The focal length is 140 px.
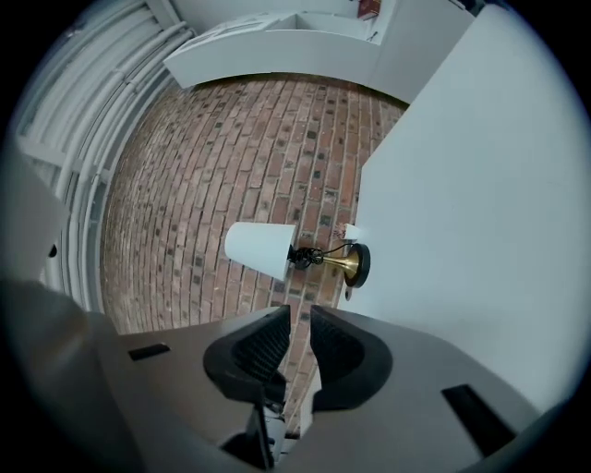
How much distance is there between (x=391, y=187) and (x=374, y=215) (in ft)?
0.315

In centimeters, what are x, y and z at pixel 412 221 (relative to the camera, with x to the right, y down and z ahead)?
(21.5, -2.9, 21.8)

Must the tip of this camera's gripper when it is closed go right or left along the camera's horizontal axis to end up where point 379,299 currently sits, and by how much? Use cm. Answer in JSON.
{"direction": "right", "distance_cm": 18.8}

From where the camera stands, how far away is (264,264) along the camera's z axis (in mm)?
339

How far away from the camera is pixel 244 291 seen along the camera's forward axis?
1.657 ft

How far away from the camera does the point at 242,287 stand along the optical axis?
506 mm

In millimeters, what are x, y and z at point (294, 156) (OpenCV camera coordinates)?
(-15, -330, 526)

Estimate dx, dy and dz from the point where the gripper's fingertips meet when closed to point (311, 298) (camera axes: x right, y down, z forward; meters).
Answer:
(0.060, 0.184, 0.397)

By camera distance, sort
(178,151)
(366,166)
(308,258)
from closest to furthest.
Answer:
(308,258), (366,166), (178,151)

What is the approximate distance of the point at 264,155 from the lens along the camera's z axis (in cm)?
52.7

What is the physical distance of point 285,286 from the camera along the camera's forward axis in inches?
19.93

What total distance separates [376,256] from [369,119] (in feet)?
2.288

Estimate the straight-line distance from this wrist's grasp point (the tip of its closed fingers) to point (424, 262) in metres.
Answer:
0.218

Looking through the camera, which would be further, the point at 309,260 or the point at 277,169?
the point at 277,169

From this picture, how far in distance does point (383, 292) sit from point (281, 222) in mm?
396

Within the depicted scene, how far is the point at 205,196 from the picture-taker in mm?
522

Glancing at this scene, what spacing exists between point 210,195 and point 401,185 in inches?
26.04

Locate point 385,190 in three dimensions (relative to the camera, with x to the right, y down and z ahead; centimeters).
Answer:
(23.5, -12.4, 32.7)

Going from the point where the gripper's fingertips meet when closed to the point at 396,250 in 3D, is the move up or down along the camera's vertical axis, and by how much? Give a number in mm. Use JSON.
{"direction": "up", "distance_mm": 24}

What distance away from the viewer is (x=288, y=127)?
533 mm

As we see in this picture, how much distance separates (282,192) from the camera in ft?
1.707

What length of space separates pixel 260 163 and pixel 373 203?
453 millimetres

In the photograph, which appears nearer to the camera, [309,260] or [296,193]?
[309,260]

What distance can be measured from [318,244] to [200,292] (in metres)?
0.535

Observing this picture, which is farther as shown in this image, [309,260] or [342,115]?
[342,115]

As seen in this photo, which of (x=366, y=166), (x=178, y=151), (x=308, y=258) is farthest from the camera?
(x=178, y=151)

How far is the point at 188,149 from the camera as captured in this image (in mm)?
533
